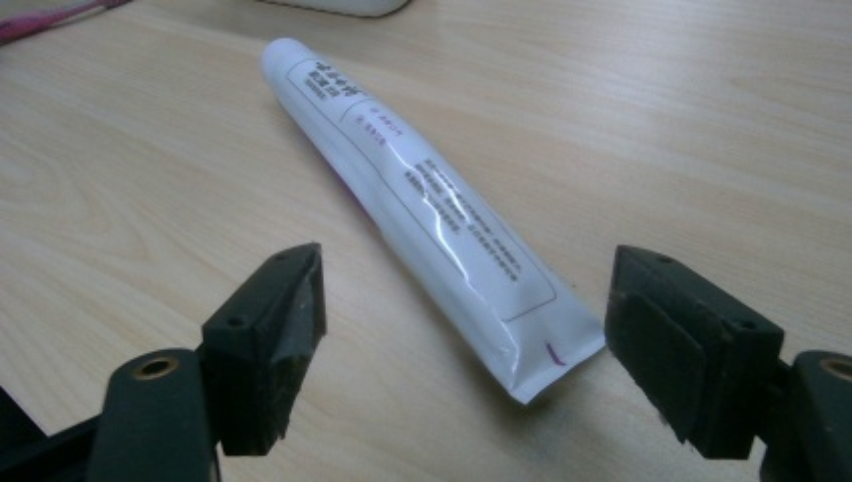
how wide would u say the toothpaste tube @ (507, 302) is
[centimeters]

3 centimeters

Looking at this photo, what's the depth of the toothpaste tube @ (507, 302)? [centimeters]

12 centimeters

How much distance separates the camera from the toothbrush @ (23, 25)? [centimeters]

32 centimeters

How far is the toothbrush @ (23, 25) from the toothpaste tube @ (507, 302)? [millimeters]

413 millimeters

